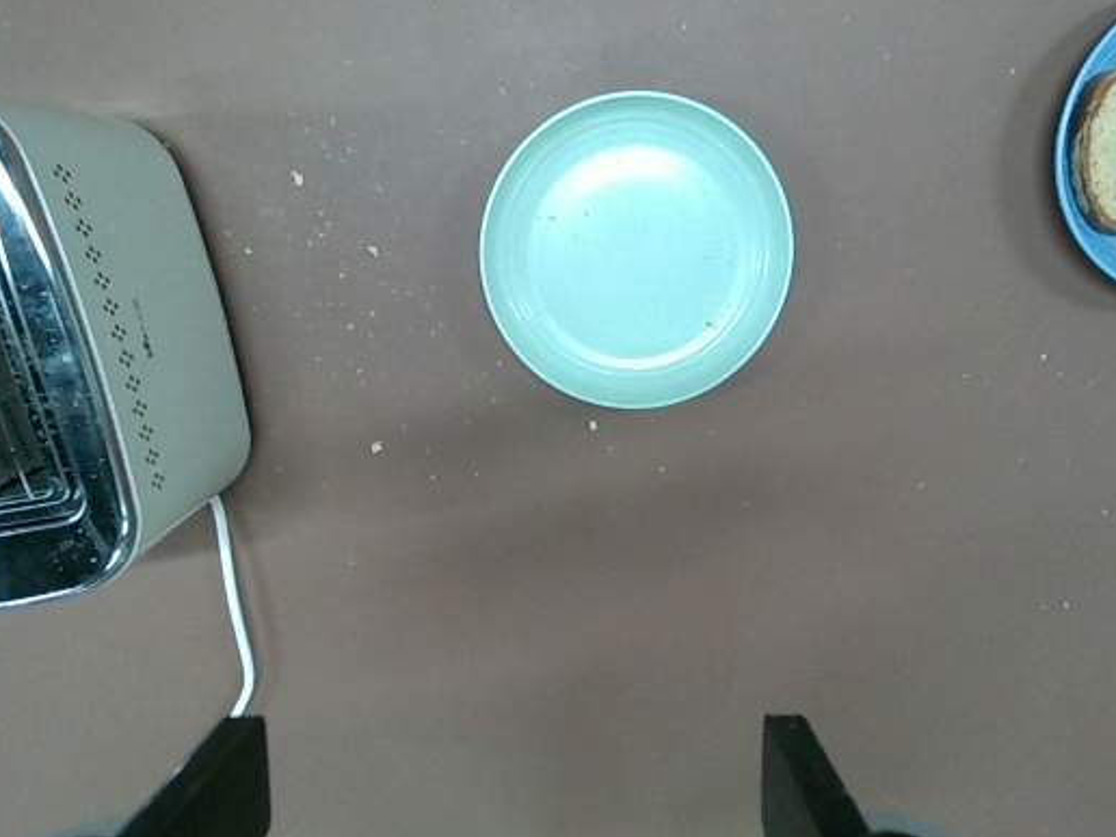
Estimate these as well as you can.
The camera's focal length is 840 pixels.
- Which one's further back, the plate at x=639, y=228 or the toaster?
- the plate
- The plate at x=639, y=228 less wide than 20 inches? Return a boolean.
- true
